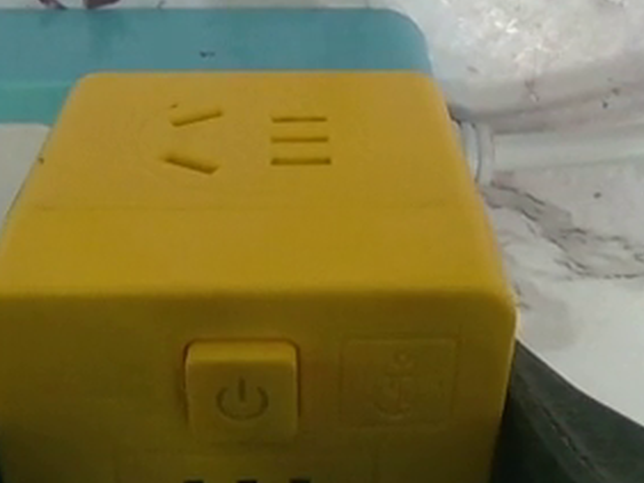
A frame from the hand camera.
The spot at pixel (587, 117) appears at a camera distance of 182mm.
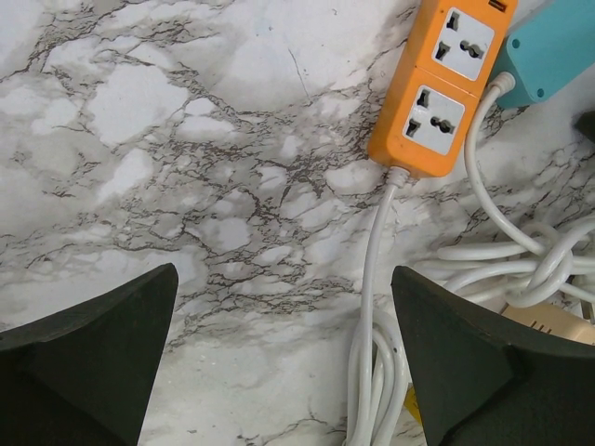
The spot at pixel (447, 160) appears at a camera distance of 228mm.
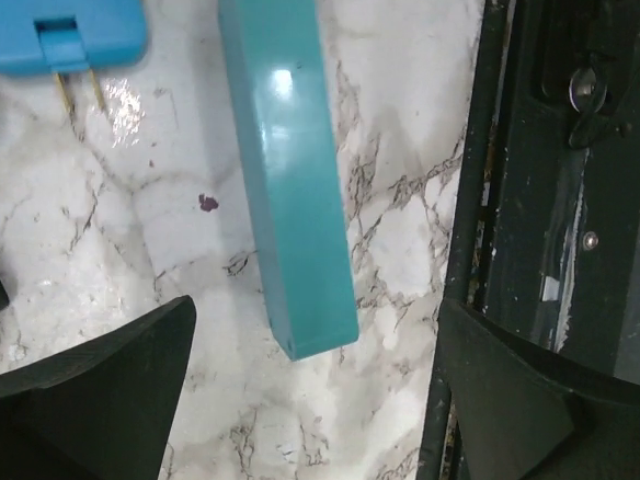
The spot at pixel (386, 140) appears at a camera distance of 234mm.
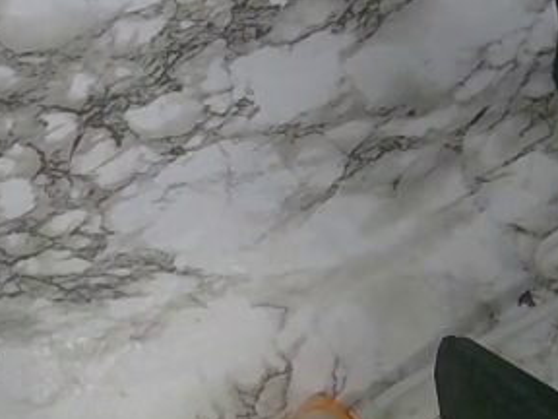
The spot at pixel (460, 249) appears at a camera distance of 380mm.
